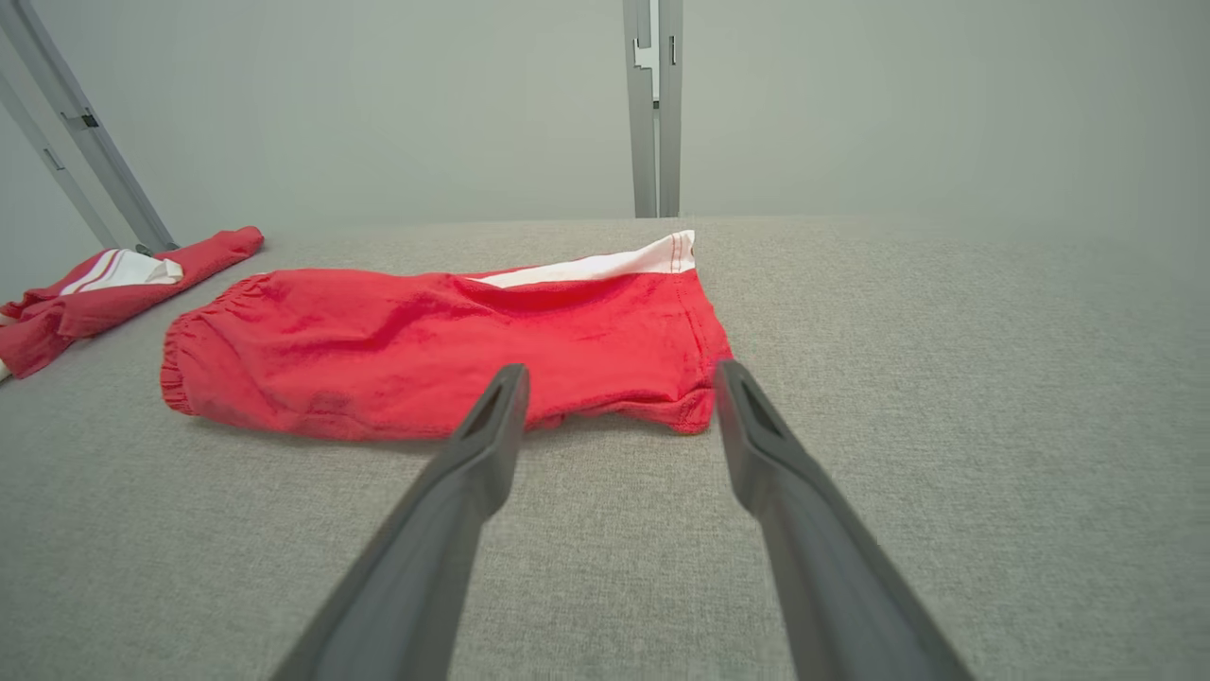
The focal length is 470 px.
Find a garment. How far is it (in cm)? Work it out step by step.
Pixel: (329, 353)
Edge pixels: (162, 383), (723, 329)
Size in pixels = sqrt((723 - 162)^2 + (383 - 329)^2) = 564 px
Physical size ≈ 32.3 cm
Depth = focal length * physical size / size in pixels = 470 * 32.3 / 564 = 26.9 cm
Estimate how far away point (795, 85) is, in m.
0.647
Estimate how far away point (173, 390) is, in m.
0.257
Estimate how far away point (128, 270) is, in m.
0.440
